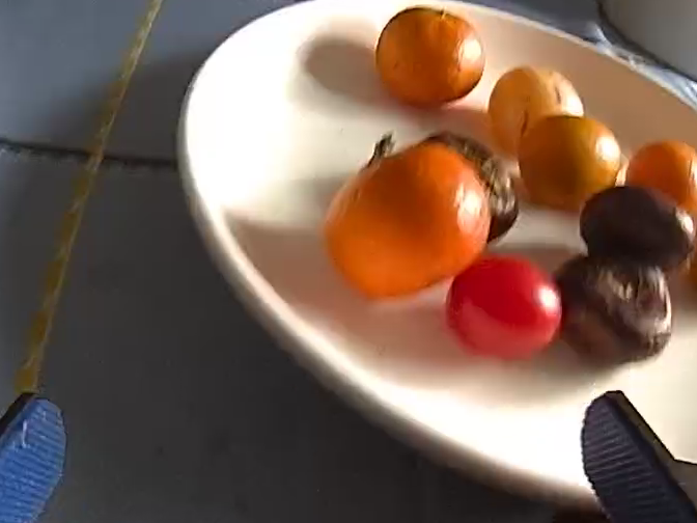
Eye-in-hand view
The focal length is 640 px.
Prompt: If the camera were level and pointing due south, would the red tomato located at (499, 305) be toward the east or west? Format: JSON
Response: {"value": "west"}

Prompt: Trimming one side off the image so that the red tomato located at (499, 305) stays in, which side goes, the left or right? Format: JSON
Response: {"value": "left"}

